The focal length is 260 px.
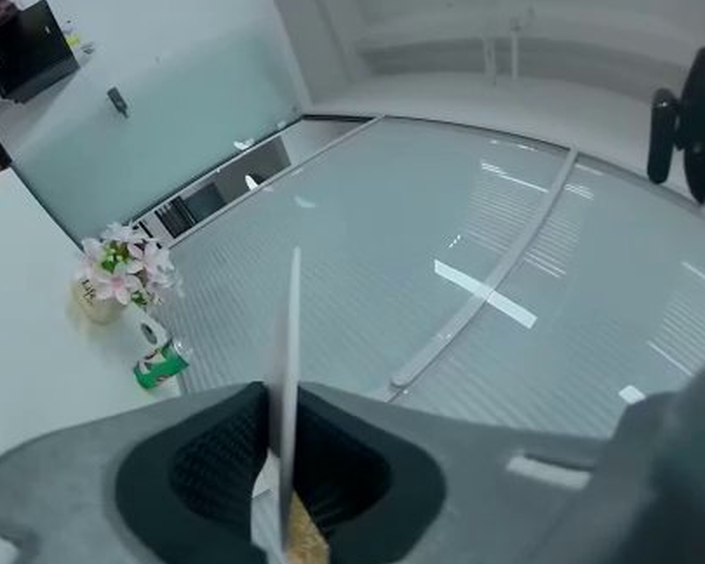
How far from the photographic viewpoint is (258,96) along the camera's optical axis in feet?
5.755

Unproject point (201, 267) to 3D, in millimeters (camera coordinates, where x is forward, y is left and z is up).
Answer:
(915, 590, 51)

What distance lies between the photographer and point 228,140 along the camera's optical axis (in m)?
1.771

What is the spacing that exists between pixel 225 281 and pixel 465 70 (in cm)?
267.6

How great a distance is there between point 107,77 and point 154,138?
0.573 meters

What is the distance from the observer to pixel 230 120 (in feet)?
5.579

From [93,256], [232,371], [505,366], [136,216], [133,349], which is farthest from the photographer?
[136,216]

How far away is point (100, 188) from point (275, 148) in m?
1.546

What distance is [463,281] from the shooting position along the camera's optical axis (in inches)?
26.68

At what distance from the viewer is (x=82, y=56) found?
718 millimetres

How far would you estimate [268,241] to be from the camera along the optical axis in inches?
36.85

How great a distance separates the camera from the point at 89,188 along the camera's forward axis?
3.933 feet

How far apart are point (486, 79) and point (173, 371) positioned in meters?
2.645

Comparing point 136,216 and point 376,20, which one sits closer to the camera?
point 136,216

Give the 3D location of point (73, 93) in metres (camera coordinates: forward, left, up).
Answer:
(0.816, 1.742, 1.263)

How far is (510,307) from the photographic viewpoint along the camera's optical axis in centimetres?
61.8

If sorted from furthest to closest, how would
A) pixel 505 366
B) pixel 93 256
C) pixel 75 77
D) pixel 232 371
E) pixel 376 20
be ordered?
pixel 376 20
pixel 75 77
pixel 232 371
pixel 505 366
pixel 93 256

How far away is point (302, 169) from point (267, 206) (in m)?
0.330

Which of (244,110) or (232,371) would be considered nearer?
(232,371)

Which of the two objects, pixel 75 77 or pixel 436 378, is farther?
pixel 75 77

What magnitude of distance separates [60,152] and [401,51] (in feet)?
10.470

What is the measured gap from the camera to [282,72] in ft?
5.868

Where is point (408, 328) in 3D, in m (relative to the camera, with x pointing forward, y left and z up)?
(0.622, -0.129, -0.105)
